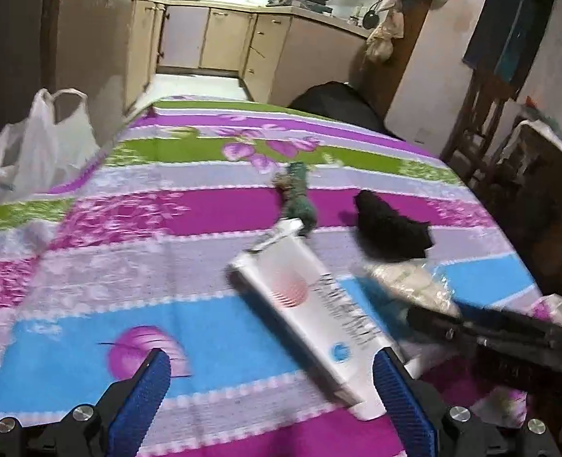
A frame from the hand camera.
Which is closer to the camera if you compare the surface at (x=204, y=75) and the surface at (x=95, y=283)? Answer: Should be the surface at (x=95, y=283).
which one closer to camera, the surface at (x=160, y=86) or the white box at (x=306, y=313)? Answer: Looks like the white box at (x=306, y=313).
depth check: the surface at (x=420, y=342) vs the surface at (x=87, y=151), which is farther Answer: Probably the surface at (x=87, y=151).
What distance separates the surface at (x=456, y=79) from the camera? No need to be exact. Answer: 1386 mm or so.
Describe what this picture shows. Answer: A black gripper is over a table with a colorful striped floral cloth, where a white box lies near a small green object, a black object and a crumpled packet.
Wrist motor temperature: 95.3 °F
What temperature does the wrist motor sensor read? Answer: 95.3 °F
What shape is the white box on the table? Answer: A long rectangular box
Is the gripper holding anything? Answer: No, the gripper's jaws are open and do not appear to be holding anything.
